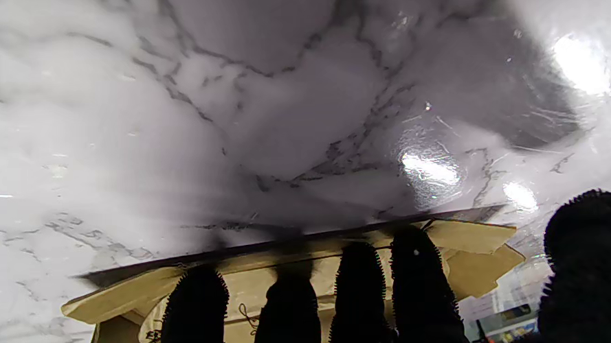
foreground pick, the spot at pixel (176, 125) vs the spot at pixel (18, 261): spot at pixel (176, 125)
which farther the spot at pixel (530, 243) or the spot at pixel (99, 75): spot at pixel (530, 243)
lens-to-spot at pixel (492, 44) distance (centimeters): 7.6
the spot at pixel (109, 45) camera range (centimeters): 6.4
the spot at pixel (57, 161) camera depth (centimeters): 8.8
